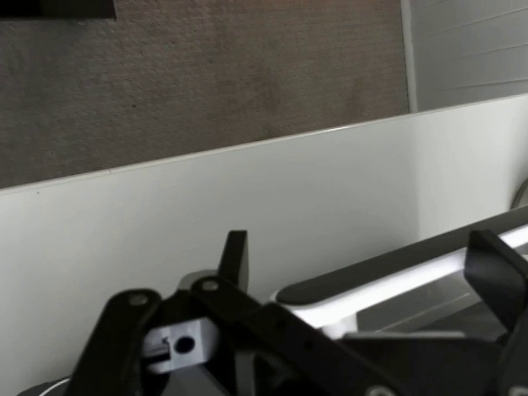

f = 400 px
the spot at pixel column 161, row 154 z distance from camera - 103 centimetres
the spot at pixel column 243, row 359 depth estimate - 10 centimetres
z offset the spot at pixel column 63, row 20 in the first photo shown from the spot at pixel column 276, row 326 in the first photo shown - 81 centimetres
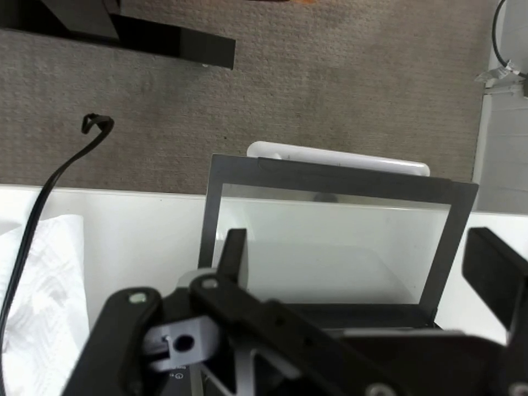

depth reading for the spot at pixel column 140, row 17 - 106 centimetres
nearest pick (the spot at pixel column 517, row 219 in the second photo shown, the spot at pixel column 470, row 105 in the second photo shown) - the spot at pixel column 517, row 219 in the second photo shown
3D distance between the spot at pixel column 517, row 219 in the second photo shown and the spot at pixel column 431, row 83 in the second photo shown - 89 centimetres
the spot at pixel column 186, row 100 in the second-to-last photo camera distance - 103 centimetres
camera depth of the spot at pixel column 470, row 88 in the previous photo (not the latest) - 114 centimetres
